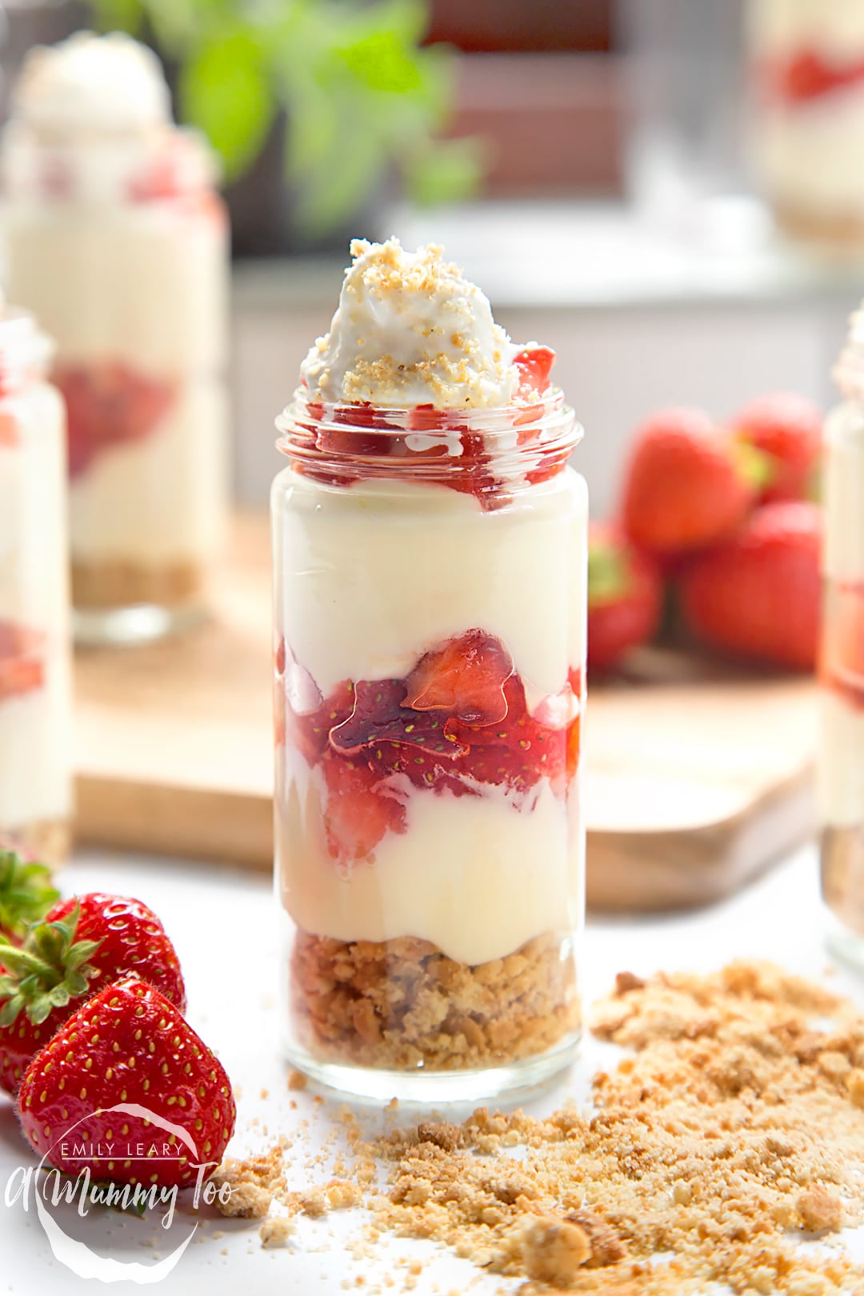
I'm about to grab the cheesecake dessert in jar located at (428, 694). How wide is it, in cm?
Around 5.0 cm

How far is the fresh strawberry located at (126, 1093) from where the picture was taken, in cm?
Around 42.8 cm

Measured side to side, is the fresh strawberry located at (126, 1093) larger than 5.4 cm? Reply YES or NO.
NO

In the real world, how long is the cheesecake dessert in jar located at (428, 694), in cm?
Around 14.0 cm

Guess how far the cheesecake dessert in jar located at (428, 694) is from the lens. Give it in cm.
Around 45.1 cm

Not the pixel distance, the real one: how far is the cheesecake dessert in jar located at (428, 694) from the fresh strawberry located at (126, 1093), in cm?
Around 8.0 cm

